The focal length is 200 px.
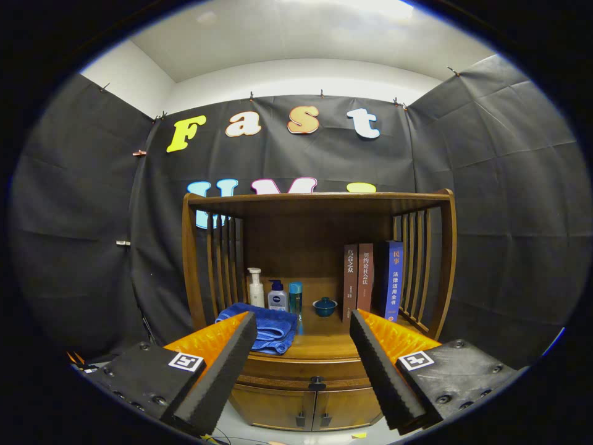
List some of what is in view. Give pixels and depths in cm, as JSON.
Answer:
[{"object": "white pump bottle", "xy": [256, 288], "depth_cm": 56.1}, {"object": "slim teal bottle", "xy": [295, 296], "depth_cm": 54.7}, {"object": "wooden cabinet", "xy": [317, 271], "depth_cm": 67.9}, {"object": "shallow brown wooden drawer", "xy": [299, 374], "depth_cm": 30.3}, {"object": "polished wooden countertop", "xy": [330, 343], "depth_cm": 38.9}, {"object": "folded blue towel", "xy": [268, 326], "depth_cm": 39.2}]

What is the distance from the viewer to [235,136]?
117.3 cm

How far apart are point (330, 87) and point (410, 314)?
1782 millimetres

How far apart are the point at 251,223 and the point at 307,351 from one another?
20.44 inches

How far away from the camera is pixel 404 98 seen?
4.089 feet

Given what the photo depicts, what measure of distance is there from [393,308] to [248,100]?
5.492 feet

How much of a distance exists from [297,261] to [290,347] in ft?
1.17

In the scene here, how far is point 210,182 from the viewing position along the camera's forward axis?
3.656 feet

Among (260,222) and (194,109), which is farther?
(194,109)

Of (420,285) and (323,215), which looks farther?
(323,215)

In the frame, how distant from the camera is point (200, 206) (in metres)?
0.40

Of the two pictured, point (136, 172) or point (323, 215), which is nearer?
point (323, 215)

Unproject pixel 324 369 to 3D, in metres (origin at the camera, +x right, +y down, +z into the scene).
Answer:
(0.053, 0.340, 0.300)

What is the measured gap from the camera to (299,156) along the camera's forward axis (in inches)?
45.58

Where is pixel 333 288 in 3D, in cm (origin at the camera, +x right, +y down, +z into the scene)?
(13.0, 26.4, 66.6)

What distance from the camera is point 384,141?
3.835ft

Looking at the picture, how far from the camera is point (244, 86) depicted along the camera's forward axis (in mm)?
1300

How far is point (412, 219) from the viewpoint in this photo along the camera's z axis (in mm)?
523
